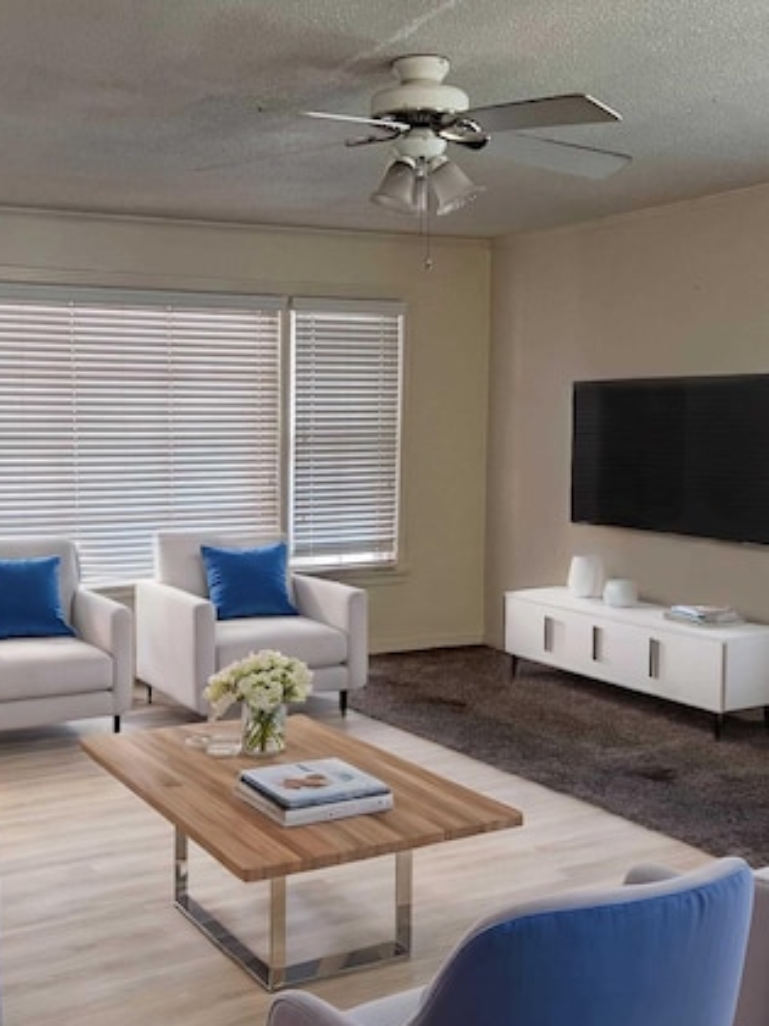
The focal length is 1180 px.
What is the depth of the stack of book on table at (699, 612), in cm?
564.5
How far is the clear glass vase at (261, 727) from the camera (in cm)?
361.9
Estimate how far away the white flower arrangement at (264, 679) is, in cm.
356.7
